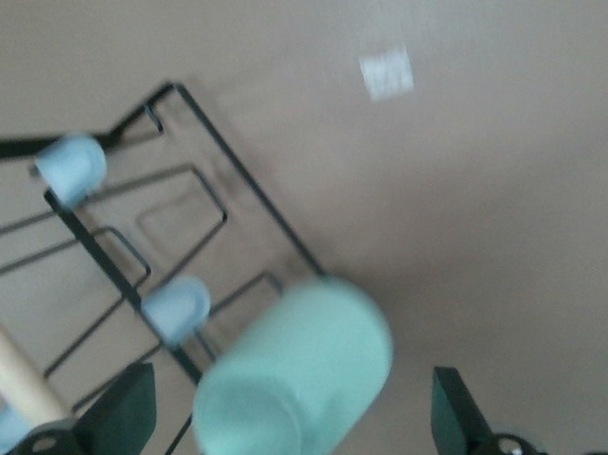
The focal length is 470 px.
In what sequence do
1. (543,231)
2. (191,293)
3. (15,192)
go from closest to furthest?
(191,293) → (543,231) → (15,192)

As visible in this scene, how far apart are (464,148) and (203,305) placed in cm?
19.5

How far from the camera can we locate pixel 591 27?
263 millimetres

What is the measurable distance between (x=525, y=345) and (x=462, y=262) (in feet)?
0.239

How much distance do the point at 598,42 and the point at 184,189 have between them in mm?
280

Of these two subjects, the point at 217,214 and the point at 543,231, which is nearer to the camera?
the point at 543,231

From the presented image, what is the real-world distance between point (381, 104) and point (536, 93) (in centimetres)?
9.5

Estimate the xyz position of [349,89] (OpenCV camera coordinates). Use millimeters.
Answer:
(29, -89, 299)

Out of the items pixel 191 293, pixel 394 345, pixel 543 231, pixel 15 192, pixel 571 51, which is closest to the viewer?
pixel 191 293

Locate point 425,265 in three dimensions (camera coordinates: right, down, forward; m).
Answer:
(0.082, 0.025, 0.316)

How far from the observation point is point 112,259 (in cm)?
36.0

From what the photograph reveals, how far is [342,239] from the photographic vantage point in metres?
0.323

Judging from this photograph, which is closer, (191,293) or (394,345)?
(191,293)

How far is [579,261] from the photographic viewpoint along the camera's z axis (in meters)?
0.296

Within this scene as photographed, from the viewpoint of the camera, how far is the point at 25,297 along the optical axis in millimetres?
384

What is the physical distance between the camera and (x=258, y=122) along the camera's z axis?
1.033 feet

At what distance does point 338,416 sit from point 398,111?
18.3 cm

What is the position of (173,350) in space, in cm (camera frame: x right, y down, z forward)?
(-9.7, 9.2, 36.1)

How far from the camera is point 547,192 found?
0.290 m

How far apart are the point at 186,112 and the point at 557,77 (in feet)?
0.783

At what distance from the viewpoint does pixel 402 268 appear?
0.320m

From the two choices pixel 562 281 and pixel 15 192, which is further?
pixel 15 192

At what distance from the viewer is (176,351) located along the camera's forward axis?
0.361m
